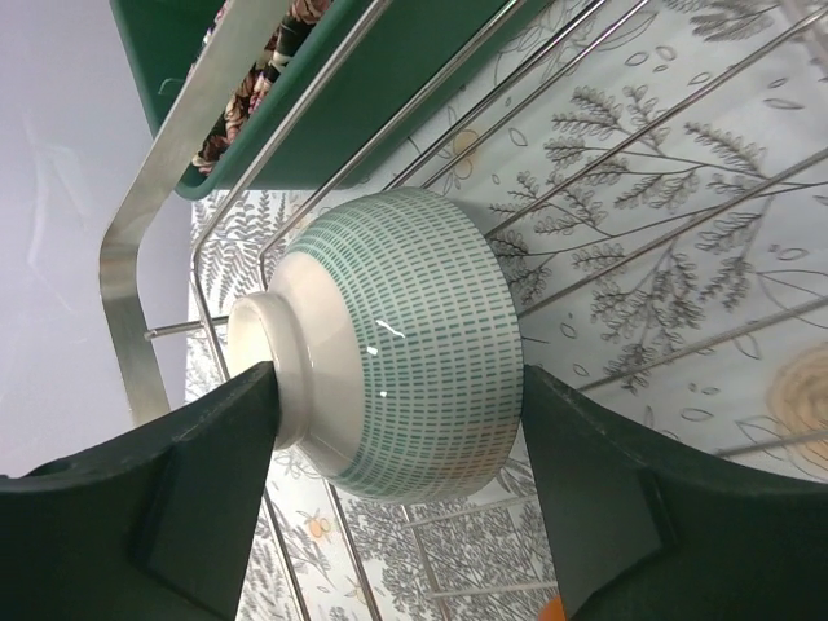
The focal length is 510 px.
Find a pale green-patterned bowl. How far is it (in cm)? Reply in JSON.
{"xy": [383, 320], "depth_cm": 13.2}
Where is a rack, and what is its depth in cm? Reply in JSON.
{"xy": [249, 22], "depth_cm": 12.0}
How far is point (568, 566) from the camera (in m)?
0.106
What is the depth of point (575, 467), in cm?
10.2
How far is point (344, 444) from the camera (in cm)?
13.8
